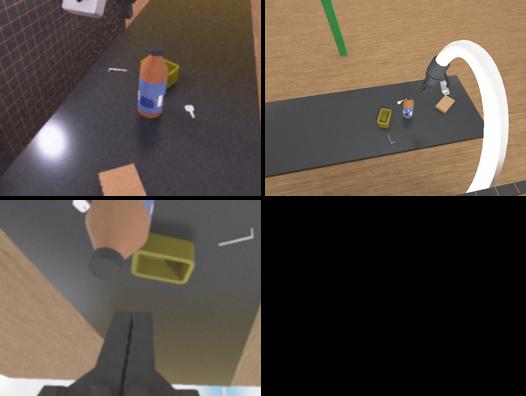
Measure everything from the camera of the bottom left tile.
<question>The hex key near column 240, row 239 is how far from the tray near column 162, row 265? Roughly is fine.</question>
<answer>approx. 15 centimeters</answer>
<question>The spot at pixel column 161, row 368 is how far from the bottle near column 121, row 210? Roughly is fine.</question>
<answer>approx. 94 centimeters</answer>
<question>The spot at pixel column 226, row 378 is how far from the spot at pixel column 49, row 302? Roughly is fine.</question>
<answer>approx. 179 centimeters</answer>
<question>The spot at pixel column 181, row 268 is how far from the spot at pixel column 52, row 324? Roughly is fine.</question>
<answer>approx. 250 centimeters</answer>
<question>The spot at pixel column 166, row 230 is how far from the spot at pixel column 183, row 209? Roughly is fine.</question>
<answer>approx. 5 centimeters</answer>
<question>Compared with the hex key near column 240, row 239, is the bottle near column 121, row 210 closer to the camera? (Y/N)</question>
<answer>Y</answer>
